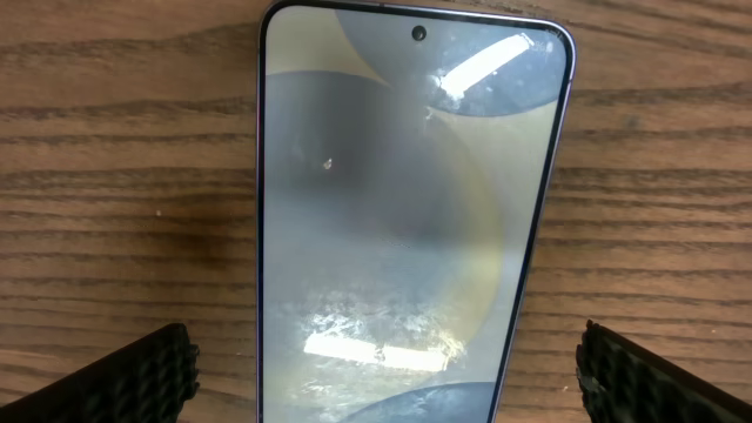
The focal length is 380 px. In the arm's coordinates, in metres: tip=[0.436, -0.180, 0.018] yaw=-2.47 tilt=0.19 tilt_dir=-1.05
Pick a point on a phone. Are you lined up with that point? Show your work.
Phone: pixel (404, 223)
Spot straight below the gripper: (372, 309)
Error right in the picture ~ 0.009 m
Error up in the picture ~ 0.027 m
Picture right, in the arm's axes = (cos(yaw), sin(yaw)) = (cos(-2.47), sin(-2.47)) = (-0.783, -0.622)
Picture up, in the arm's axes = (-sin(yaw), cos(yaw)) = (0.622, -0.783)
Move = error right * picture right + error up * picture up = 0.009 * (-0.783, -0.622) + 0.027 * (0.622, -0.783) = (0.010, -0.027) m
New position = tip + move = (0.436, -0.180) + (0.010, -0.027) = (0.446, -0.207) m
Distance to move = sqrt(0.010**2 + (-0.027)**2) = 0.029 m
Lined up (within 0.02 m)? 0.029 >= 0.02, so no
